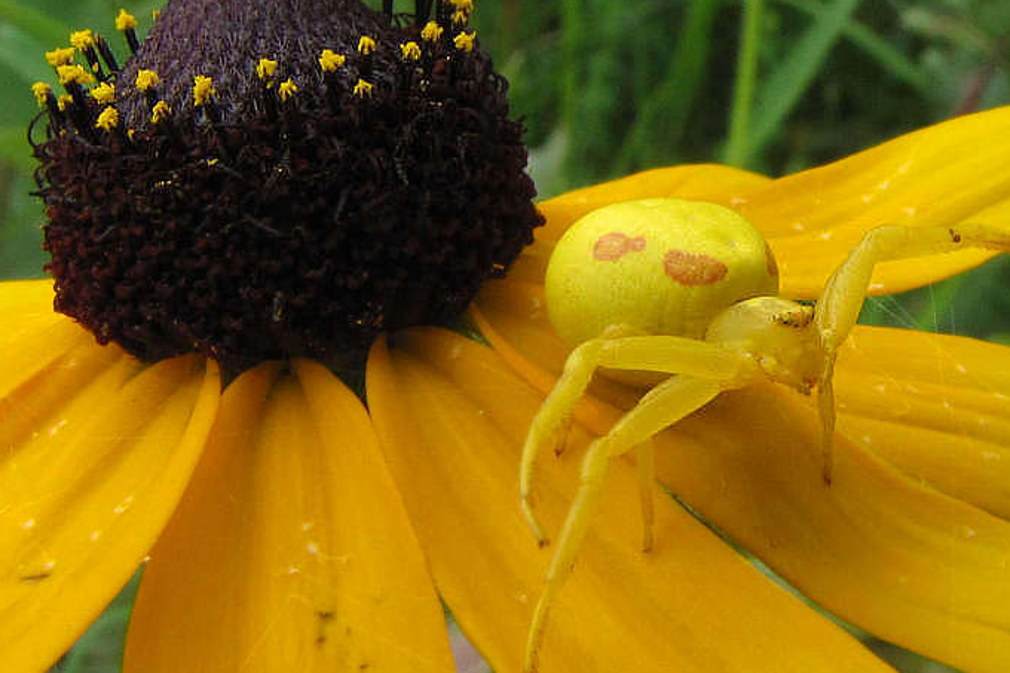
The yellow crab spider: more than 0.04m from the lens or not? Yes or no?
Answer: yes
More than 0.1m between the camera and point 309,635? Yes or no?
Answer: no
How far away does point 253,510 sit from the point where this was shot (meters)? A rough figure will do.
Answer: 0.05
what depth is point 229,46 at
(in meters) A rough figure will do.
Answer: 0.06
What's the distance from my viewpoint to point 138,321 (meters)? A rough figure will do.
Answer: 0.06
